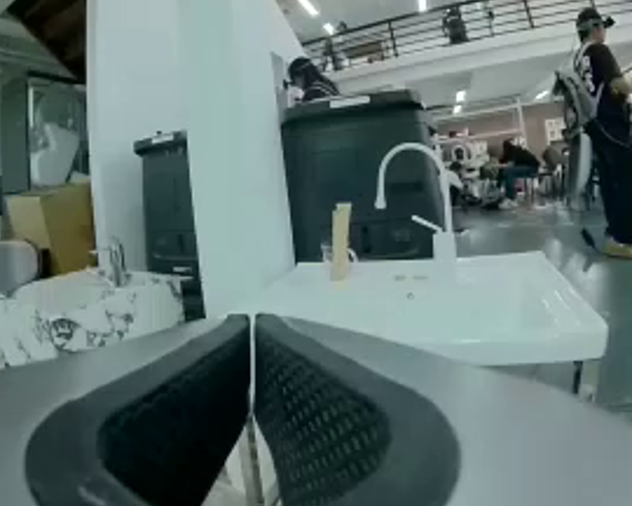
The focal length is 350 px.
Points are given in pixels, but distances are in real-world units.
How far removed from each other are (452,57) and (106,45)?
5.396 metres

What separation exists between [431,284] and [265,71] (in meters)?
0.806

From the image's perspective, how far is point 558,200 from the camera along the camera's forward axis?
451.8 centimetres

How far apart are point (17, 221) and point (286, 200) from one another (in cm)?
148.8

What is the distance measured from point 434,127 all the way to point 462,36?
205.36 inches

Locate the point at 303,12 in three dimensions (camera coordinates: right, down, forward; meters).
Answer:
(-0.108, -4.460, 5.641)

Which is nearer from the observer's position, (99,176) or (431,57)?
(99,176)

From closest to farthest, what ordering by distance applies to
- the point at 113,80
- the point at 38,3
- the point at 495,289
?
the point at 495,289 → the point at 113,80 → the point at 38,3

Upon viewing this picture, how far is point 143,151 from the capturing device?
1.399 m

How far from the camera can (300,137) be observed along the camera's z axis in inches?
45.95

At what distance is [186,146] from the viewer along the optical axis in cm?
134.7

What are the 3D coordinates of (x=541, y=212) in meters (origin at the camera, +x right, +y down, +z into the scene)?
(2.775, -0.361, 4.126)

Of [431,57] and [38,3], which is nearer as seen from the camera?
[38,3]

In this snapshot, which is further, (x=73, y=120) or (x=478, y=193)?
(x=478, y=193)

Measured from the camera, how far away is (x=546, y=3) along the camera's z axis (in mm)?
4274

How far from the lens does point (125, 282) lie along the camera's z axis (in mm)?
1144

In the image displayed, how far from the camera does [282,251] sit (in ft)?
3.777

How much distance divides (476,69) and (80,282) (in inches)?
234.23

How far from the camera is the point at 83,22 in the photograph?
193.0cm

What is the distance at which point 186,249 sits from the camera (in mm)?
1468

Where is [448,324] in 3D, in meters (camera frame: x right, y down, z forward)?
(0.262, 0.147, 0.726)

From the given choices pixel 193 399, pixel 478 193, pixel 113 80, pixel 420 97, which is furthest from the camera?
pixel 478 193

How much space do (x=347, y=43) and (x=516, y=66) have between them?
9.396 ft
